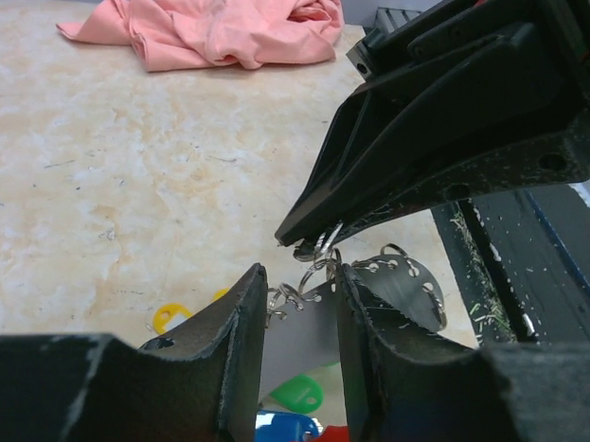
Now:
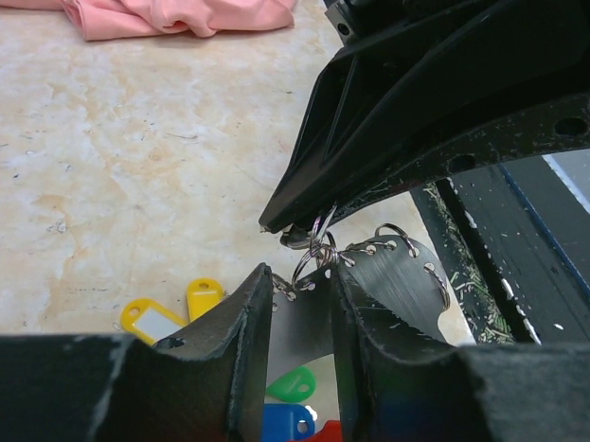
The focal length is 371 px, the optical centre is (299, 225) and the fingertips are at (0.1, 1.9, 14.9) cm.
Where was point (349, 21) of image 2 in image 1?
[367, 61]
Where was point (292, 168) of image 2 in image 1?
[308, 190]
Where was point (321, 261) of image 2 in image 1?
[328, 275]
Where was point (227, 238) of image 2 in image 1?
[255, 255]
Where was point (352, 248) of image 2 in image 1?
[357, 265]
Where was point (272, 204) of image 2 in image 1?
[287, 221]
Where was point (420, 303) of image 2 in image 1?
[419, 320]
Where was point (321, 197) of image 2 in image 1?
[328, 216]
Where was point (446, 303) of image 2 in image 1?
[443, 322]
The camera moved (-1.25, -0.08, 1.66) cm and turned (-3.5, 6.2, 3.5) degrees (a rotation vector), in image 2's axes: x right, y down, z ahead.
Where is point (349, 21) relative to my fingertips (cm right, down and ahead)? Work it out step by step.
Same point in image 1: (367, 61)
Lens distortion: small
With the camera's turn undone = (367, 61) rotated by (3.5, -6.2, -3.5) degrees = (317, 33)
Disparity in x = 317 - 349 = -32 px
Pixels from centre = 317 - 299 = 18 px
Depth = (focal length · move right - pixels from centre · move ahead) / disparity = (371 · (-1.25) - 18 · 1.66) / (-32) = (-463.75 - 29.88) / (-32) = -493.63 / (-32) = 15.4 cm
Right of the camera = (x - centre x) · depth / focal length = (349 - 299) · 15.4 / 371 = 2.1 cm
Down from the camera = (y - centre y) · depth / focal length = (21 - 225) · 15.4 / 371 = -8.5 cm
From the fingertips = (right, down, depth) - fingertips = (2.1, -8.5, 15.4) - (0.1, 1.9, 14.9) = (2.0, -10.4, 0.5) cm
Would closing now pinch that exact spot? no
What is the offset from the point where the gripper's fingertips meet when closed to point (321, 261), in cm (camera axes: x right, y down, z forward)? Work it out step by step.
Same point in image 1: (328, 275)
Lens distortion: small
With the camera's turn undone = (328, 275) rotated by (3.5, -6.2, -3.5) degrees = (290, 251)
Disparity in x = 290 - 321 = -31 px
Pixels from centre = 290 - 299 = -9 px
Depth = (focal length · move right - pixels from centre · move ahead) / disparity = (371 · (-1.25) - (-9) · 1.66) / (-31) = (-463.75 - (-14.94)) / (-31) = -448.81 / (-31) = 14.5 cm
Right of the camera = (x - centre x) · depth / focal length = (321 - 299) · 14.5 / 371 = 0.9 cm
Down from the camera = (y - centre y) · depth / focal length = (261 - 225) · 14.5 / 371 = 1.4 cm
From the fingertips = (right, down, depth) - fingertips = (0.9, 1.4, 14.5) - (0.1, 1.9, 14.9) = (0.8, -0.5, -0.4) cm
Would closing now pinch that exact spot? yes
